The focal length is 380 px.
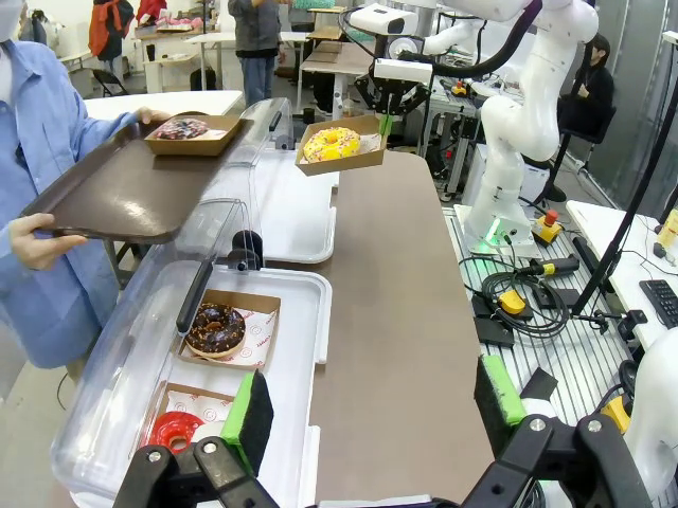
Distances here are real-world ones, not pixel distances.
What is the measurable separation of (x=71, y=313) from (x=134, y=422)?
240 mm

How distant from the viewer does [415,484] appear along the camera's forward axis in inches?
16.42

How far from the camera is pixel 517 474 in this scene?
0.244 feet

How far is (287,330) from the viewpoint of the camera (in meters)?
0.575

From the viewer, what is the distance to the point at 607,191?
10.322 feet

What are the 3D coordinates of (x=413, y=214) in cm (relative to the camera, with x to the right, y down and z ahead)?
(17.2, -10.4, 86.5)

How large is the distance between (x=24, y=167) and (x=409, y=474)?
67.8 cm

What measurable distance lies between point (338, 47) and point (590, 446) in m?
3.034

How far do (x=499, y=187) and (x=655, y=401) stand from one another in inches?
28.92

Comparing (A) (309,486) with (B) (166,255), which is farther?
(B) (166,255)

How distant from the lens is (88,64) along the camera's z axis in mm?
3426

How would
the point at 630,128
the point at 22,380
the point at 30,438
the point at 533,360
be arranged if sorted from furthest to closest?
the point at 630,128, the point at 22,380, the point at 30,438, the point at 533,360

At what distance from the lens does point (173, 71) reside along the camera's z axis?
10.089 ft

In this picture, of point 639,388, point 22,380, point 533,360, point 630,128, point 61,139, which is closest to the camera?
point 639,388

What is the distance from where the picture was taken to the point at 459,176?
269.1cm

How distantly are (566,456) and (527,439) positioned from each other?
15 mm

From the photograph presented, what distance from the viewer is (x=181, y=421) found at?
0.408 metres

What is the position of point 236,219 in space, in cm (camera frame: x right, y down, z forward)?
(-15.8, -6.2, 57.8)

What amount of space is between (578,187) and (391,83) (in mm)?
3533

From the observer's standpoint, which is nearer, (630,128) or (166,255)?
(166,255)

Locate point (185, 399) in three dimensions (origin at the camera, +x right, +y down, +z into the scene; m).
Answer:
(-0.200, 0.183, 0.453)

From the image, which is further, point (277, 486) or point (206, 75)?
point (206, 75)

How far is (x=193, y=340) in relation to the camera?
20.15 inches
